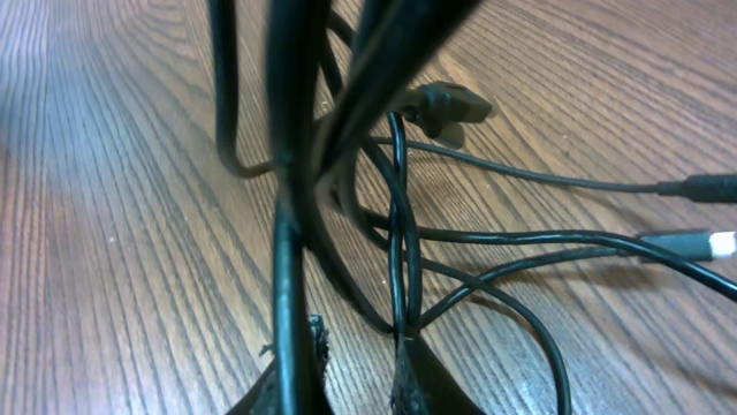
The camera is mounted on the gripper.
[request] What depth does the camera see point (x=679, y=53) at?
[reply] 9.2 in.
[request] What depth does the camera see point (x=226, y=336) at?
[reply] 7.0 in.
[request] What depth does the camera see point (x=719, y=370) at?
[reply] 5.7 in.
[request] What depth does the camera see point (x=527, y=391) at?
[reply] 5.9 in.
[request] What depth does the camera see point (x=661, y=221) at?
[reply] 7.0 in.
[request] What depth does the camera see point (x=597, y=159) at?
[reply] 7.9 in.
